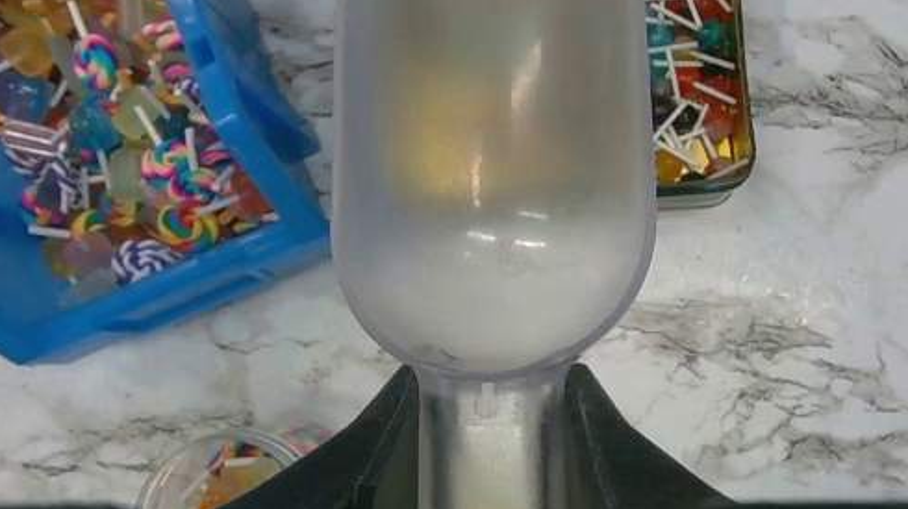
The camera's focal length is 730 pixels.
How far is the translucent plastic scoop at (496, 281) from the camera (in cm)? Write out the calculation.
Actual span ≈ 5.2 cm
Edges: (341, 281), (640, 281)
Span in pixels = 640 − 341 = 299 px
Depth = focal length × actual span ÷ span in pixels = 730 × 5.2 ÷ 299 = 12.7 cm
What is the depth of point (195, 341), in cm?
37.1
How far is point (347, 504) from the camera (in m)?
0.080
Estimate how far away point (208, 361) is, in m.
0.370
